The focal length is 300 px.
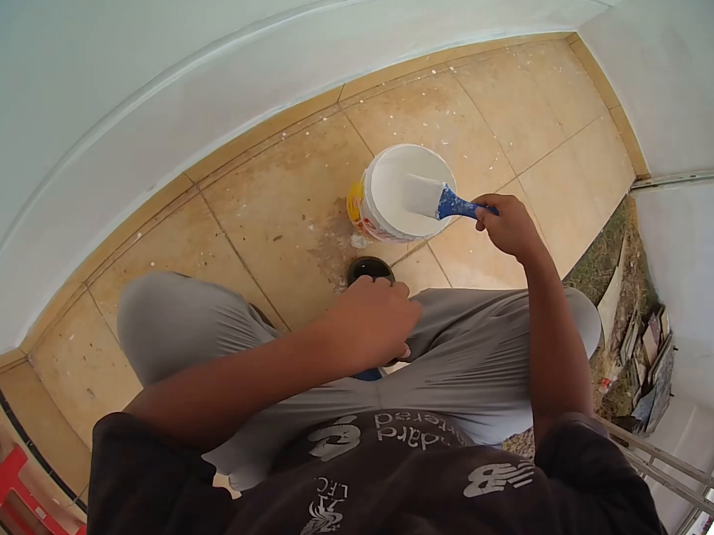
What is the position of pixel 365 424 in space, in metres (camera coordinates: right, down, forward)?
(0.010, 0.173, 0.304)

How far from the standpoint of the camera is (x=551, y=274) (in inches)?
12.76

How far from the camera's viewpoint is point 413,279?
0.744 m

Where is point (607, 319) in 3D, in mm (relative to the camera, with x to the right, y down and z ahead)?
(1231, 242, 1092)

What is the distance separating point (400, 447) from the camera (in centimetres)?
25.4

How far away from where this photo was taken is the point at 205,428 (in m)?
0.227

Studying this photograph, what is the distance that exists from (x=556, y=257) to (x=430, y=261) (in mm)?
509

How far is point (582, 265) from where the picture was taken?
1008 millimetres

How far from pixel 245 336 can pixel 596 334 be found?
0.504 metres

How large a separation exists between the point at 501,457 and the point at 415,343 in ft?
1.040

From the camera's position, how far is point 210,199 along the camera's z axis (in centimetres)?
62.8

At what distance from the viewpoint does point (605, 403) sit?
1.151 metres

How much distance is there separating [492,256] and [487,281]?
0.072 m

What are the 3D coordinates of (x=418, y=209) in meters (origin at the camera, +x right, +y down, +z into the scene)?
(0.107, -0.102, 0.517)

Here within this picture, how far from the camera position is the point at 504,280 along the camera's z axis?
2.683 feet

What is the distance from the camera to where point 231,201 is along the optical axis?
0.640 m
